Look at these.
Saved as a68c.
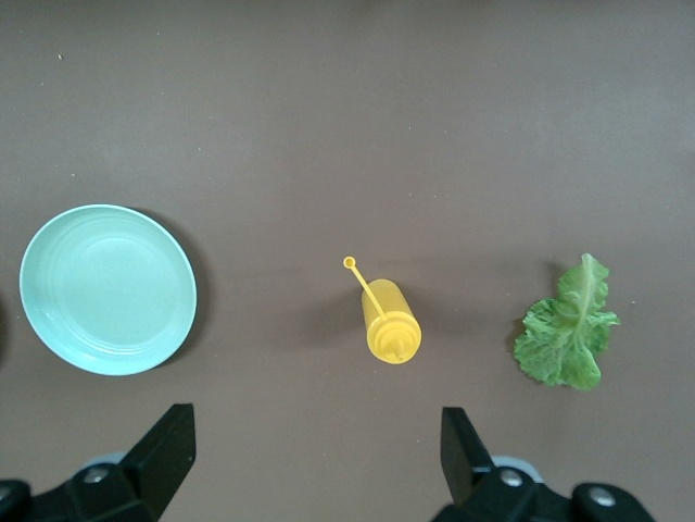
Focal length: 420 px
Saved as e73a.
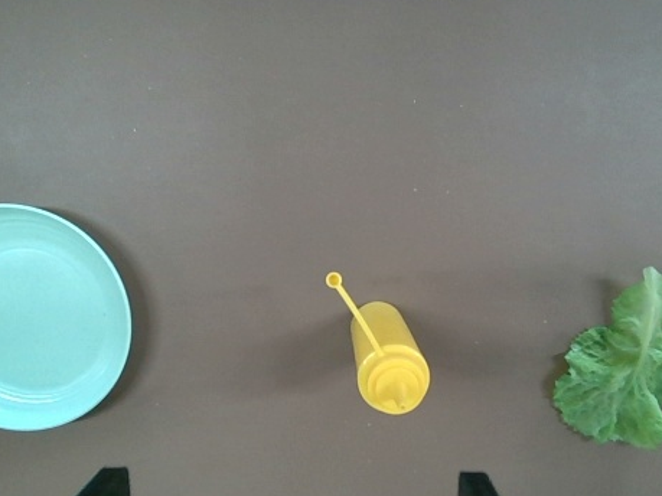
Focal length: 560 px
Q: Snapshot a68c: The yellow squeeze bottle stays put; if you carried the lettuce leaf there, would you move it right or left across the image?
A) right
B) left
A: B
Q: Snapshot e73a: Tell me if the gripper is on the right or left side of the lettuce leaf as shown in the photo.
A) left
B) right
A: A
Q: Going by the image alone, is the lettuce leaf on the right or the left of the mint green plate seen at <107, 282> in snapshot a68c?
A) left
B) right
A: B
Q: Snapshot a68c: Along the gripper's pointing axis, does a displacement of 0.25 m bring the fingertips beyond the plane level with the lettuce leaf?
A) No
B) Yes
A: A
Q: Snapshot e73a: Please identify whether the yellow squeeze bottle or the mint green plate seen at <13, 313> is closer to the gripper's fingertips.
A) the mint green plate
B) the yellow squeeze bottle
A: B
